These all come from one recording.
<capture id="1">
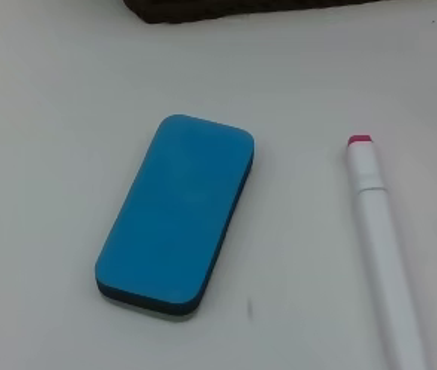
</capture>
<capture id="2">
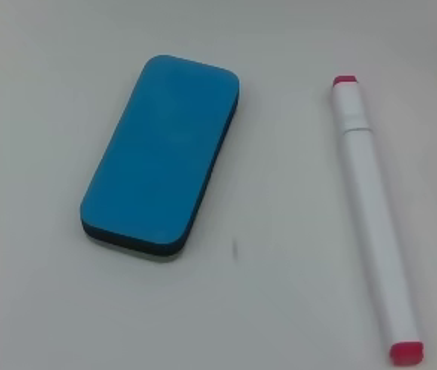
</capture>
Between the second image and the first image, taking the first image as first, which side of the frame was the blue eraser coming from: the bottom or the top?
The bottom.

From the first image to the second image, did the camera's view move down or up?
Down.

